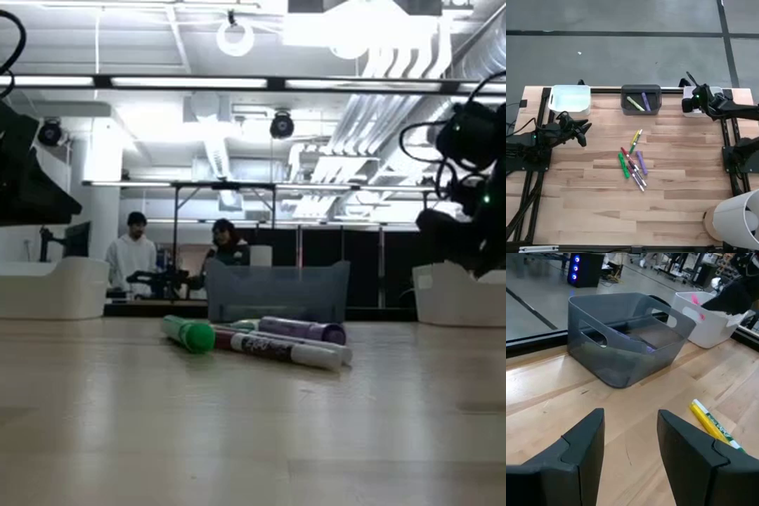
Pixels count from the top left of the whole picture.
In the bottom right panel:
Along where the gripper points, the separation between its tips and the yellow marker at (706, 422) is 0.174 m.
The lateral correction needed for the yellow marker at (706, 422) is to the right.
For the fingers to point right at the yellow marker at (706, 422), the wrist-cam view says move down.
